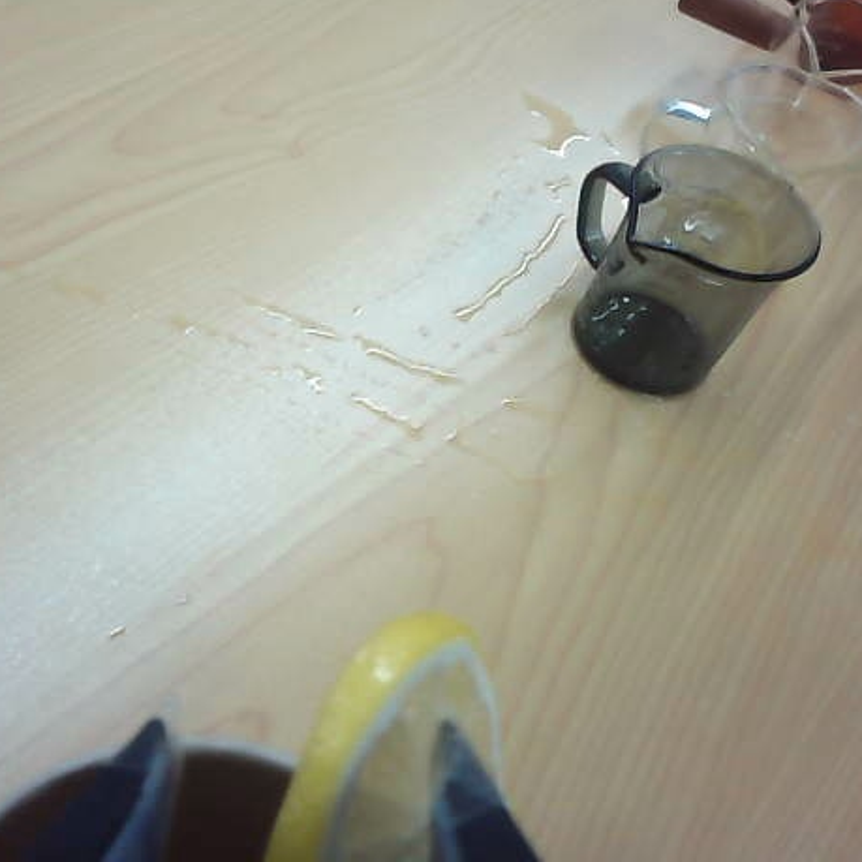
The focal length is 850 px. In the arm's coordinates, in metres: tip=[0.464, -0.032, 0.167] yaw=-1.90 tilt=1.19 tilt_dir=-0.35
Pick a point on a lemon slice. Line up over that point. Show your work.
Lemon slice: at (363, 804)
Spot straight below the gripper: (299, 774)
Error right in the picture ≈ 0.008 m
Error up in the picture ≈ -0.002 m
Picture right, in the arm's axes = (cos(yaw), sin(yaw)) = (cos(-1.90), sin(-1.90)) = (-0.323, -0.946)
Picture up, in the arm's axes = (-sin(yaw), cos(yaw)) = (0.946, -0.323)
Move = error right × picture right + error up × picture up = 0.008 × (-0.323, -0.946) + (-0.002) × (0.946, -0.323) = (-0.004, -0.007) m
Target = tip + move = (0.464, -0.032) + (-0.004, -0.007) = (0.460, -0.039) m
Distance to move = √((-0.004)² + (-0.007)²) = 0.008 m
Lined up before the move (within 0.02 m)? 0.008 < 0.02, so yes
